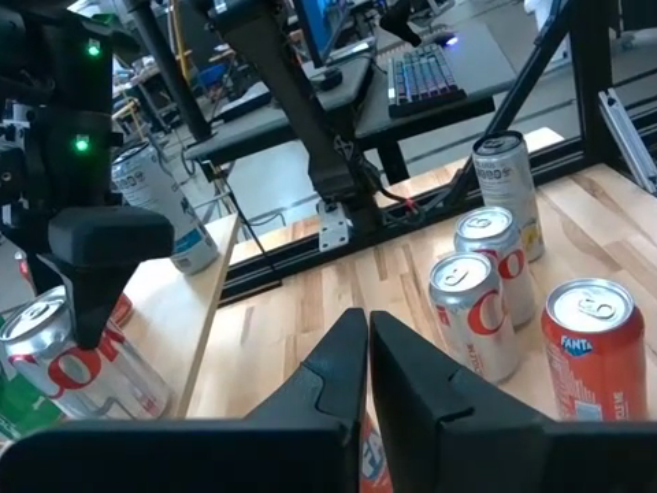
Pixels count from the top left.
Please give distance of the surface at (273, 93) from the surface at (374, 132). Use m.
0.425 m
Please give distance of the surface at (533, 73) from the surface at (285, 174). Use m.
2.942 m
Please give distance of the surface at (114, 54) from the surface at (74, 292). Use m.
0.162 m
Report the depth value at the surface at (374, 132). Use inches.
37.2 in
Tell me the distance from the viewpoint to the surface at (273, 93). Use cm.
55.7 cm
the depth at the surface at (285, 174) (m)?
3.452 m
